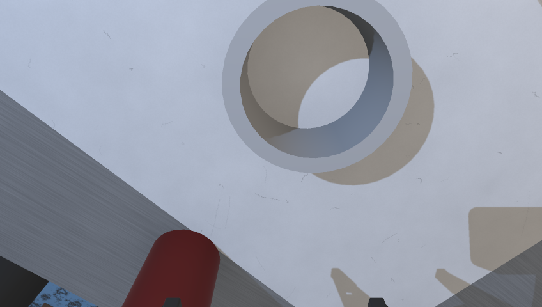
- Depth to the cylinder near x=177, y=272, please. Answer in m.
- 0.223 m
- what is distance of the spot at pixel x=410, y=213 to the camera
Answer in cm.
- 25.5 cm
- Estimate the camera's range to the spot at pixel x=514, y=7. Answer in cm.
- 19.7 cm
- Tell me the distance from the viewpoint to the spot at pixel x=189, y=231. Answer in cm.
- 26.2 cm
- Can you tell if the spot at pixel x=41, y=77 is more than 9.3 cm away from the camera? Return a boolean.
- true
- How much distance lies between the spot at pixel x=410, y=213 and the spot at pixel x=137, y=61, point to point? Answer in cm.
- 21.8 cm
